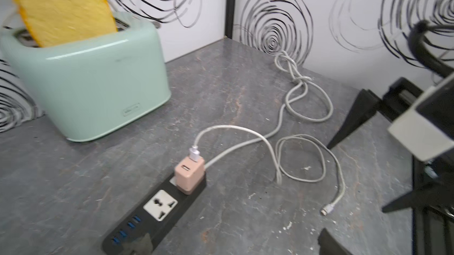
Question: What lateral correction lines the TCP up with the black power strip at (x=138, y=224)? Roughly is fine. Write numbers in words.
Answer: Left: thirteen centimetres

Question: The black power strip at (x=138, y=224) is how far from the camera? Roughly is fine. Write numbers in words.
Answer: Twenty-four centimetres

